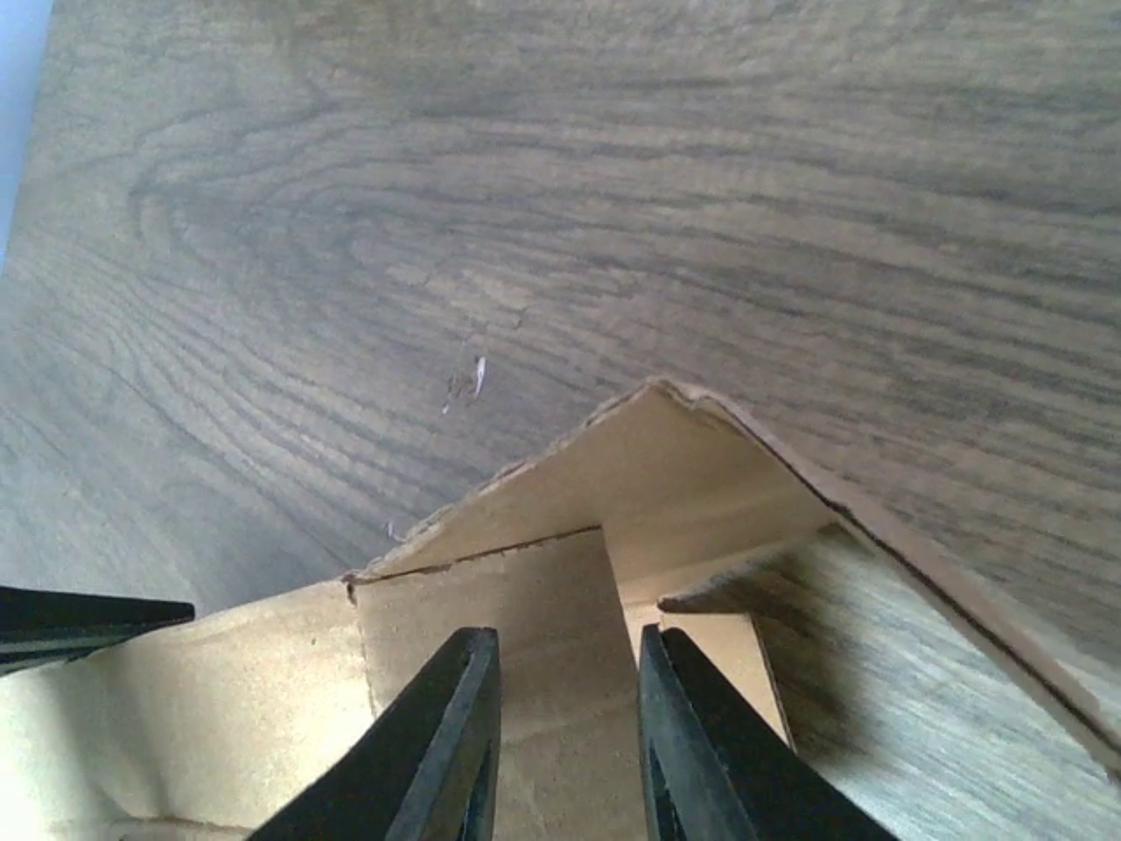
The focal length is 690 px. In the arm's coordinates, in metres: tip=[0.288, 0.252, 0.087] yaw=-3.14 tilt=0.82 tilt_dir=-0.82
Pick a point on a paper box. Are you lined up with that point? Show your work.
Paper box: pixel (184, 731)
Where the gripper would land if lowered vertically: (568, 667)
Offset right in the picture ~ -0.075 m
Offset up in the picture ~ -0.020 m
Picture right, in the arm's axes = (cos(yaw), sin(yaw)) = (cos(-3.14), sin(-3.14)) = (-1.000, -0.002)
Picture up, in the arm's axes = (-sin(yaw), cos(yaw)) = (0.002, -1.000)
Move = offset right * picture right + offset up * picture up = -0.075 * (-1.000, -0.002) + (-0.020) * (0.002, -1.000) = (0.075, 0.020) m
New position = tip + move = (0.288, 0.252) + (0.075, 0.020) = (0.363, 0.272) m
Length of the move = sqrt(0.075**2 + 0.020**2) = 0.078 m
Lined up (within 0.02 m)? 0.078 >= 0.02, so no
